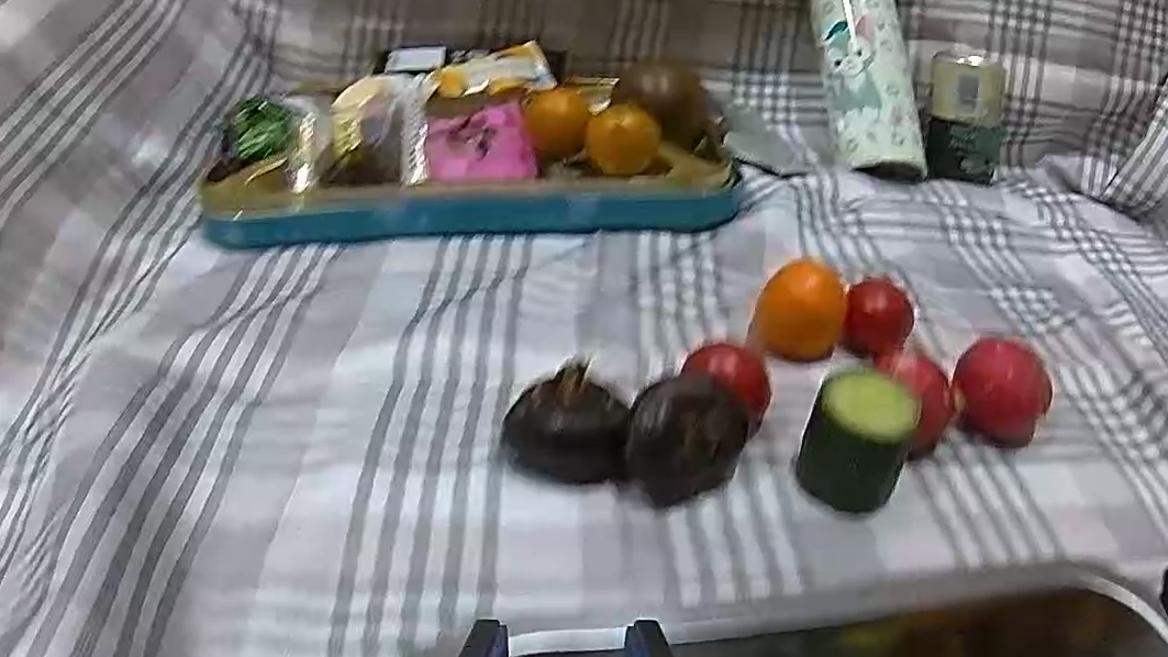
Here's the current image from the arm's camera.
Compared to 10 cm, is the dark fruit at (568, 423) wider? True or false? False.
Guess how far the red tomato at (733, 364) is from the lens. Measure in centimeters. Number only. 28.9
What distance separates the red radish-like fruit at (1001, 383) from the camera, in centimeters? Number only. 28.5
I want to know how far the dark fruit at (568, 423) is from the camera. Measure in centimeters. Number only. 27.0
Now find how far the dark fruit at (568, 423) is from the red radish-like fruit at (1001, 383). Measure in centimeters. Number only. 16.9
